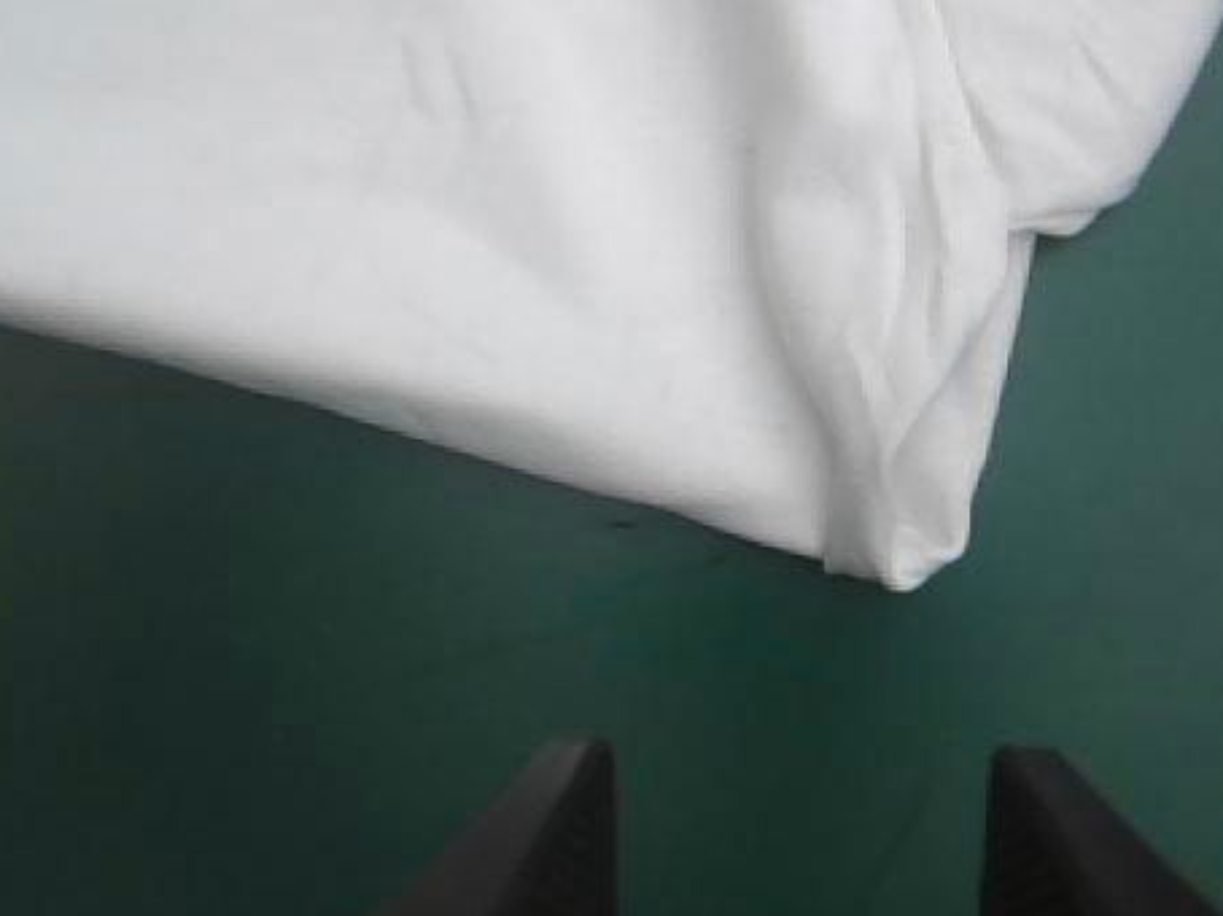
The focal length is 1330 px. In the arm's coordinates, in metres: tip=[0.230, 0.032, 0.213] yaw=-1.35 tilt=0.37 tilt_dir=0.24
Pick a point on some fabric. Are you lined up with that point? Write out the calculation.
Fabric: pixel (655, 203)
Going straight down, the gripper lands at: (796, 663)
Gap right in the picture ≈ -0.028 m
Gap up in the picture ≈ 0.086 m
Picture right, in the arm's axes = (cos(yaw), sin(yaw)) = (cos(-1.35), sin(-1.35)) = (0.219, -0.976)
Picture up, in the arm's axes = (-sin(yaw), cos(yaw)) = (0.976, 0.219)
Move = gap right · picture right + gap up · picture up = -0.028 · (0.219, -0.976) + 0.086 · (0.976, 0.219) = (0.078, 0.046) m
Target = tip + move = (0.230, 0.032) + (0.078, 0.046) = (0.308, 0.078) m
Distance to move = √(0.078² + 0.046²) = 0.091 m
Lined up (within 0.02 m)? 0.091 ≥ 0.02, so no
